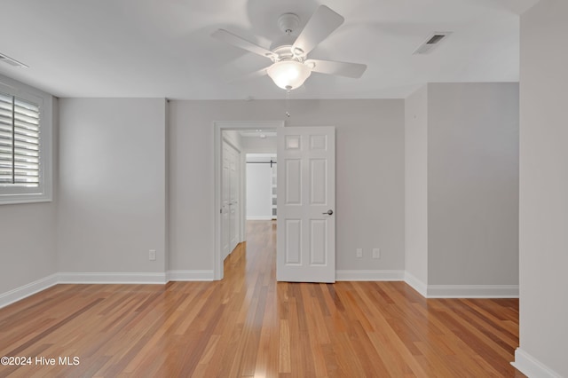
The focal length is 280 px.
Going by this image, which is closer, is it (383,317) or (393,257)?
(383,317)

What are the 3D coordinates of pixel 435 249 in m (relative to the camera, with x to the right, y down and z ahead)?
(1.79, 0.72, 3.32)

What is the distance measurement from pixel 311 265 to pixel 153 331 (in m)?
2.06

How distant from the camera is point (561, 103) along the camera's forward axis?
171 centimetres

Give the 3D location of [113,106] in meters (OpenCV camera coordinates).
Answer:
(-2.31, -1.12, 3.79)

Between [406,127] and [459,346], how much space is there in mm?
2661

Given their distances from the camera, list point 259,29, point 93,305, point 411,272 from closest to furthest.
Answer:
point 259,29, point 93,305, point 411,272

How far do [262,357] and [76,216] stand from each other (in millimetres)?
3252

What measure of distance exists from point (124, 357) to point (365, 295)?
98.8 inches

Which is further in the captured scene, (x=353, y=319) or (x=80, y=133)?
(x=80, y=133)

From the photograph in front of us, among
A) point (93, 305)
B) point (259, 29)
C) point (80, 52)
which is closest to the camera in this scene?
point (259, 29)

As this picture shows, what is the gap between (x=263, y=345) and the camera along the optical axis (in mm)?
2268

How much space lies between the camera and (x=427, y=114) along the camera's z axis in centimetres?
334

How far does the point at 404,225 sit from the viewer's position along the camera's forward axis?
3881mm

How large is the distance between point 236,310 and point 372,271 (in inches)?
77.2

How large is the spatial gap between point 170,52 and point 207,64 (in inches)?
13.8

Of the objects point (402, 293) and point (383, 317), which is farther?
point (402, 293)

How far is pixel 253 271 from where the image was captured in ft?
14.3

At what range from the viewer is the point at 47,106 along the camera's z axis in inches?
143

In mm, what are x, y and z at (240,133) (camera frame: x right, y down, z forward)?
(-964, -1242, 6273)

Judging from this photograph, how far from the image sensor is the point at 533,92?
1891 millimetres

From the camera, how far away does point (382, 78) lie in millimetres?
3160

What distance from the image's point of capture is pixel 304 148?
12.7 ft
